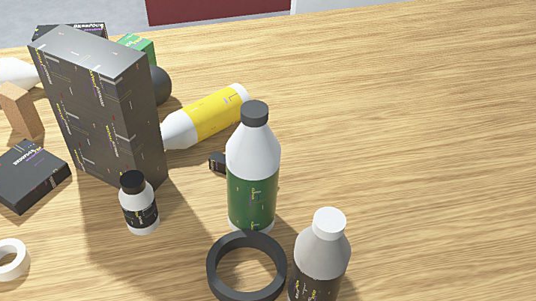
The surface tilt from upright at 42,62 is 0 deg.
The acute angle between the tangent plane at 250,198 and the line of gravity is 0 deg.
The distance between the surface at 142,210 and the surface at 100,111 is 0.13 m.
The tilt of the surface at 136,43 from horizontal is 0 deg.
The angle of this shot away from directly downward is 45 deg.
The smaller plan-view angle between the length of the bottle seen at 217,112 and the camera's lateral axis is 41 deg.
